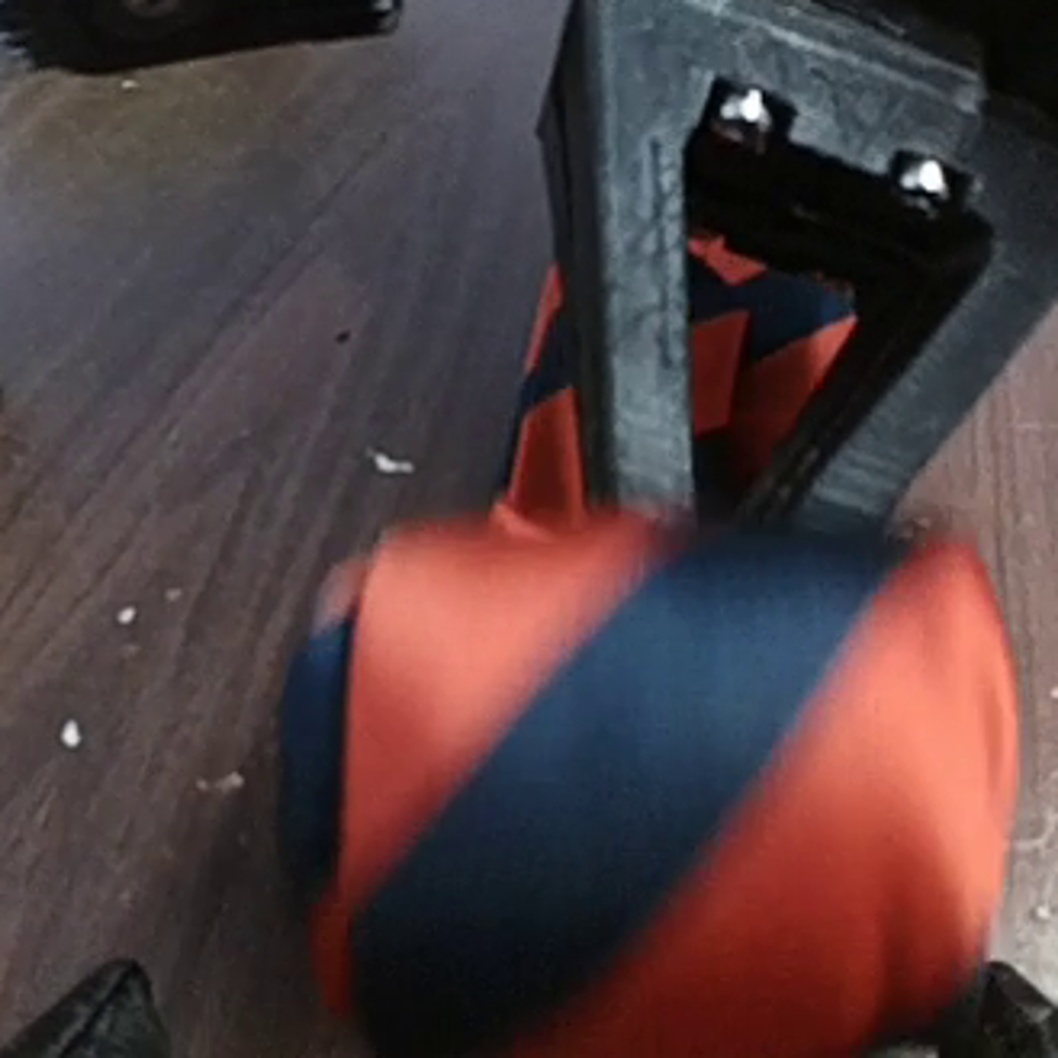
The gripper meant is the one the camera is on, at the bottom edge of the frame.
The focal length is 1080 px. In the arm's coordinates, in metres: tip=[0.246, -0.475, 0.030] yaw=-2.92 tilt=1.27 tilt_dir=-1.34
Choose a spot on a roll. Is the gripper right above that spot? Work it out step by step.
Roll: pixel (660, 811)
Going straight down, the gripper lands at: (554, 1035)
Offset right in the image ≈ 0.009 m
Offset up in the image ≈ 0.008 m
Image right, in the arm's axes = (cos(yaw), sin(yaw)) = (cos(-2.92), sin(-2.92)) = (-0.976, -0.220)
Image up, in the arm's axes = (-sin(yaw), cos(yaw)) = (0.220, -0.976)
Move = offset right × image right + offset up × image up = 0.009 × (-0.976, -0.220) + 0.008 × (0.220, -0.976) = (-0.007, -0.010) m
New position = tip + move = (0.246, -0.475) + (-0.007, -0.010) = (0.239, -0.485) m
Distance to move = √((-0.007)² + (-0.010)²) = 0.012 m
Lined up (within 0.02 m)? 0.012 < 0.02, so yes
